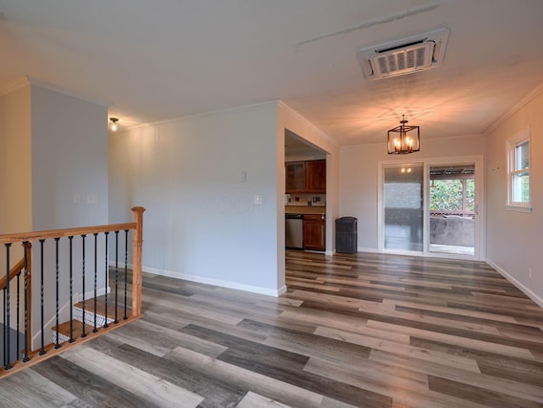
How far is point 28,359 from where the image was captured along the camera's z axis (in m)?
2.05

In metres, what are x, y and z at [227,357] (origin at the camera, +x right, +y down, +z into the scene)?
(-0.35, 1.23, 2.21)

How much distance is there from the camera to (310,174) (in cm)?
694

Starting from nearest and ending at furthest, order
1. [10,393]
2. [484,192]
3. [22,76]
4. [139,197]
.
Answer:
[10,393] → [22,76] → [139,197] → [484,192]

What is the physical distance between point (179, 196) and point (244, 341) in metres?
2.58

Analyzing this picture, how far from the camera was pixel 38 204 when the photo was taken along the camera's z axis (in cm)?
295

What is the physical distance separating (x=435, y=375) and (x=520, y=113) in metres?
3.75

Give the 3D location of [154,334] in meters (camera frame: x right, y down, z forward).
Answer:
(-1.09, 1.21, 2.54)

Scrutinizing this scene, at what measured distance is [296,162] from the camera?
710 centimetres

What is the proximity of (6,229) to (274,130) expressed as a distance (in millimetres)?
3452

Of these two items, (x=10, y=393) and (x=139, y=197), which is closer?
(x=10, y=393)

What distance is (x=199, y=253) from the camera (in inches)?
163

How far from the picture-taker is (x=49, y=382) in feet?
6.07

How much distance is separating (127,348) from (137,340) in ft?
0.43

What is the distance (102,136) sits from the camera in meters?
3.64

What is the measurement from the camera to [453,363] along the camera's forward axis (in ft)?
7.19

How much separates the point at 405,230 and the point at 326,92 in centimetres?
429

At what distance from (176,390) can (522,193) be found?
4922mm

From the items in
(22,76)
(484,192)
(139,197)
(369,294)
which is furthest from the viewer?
(484,192)

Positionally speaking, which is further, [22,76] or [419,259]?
[419,259]

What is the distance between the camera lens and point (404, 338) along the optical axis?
8.41 feet

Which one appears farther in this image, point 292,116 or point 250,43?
point 292,116

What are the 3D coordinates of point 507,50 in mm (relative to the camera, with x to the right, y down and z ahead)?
(1981, -1296, 2432)
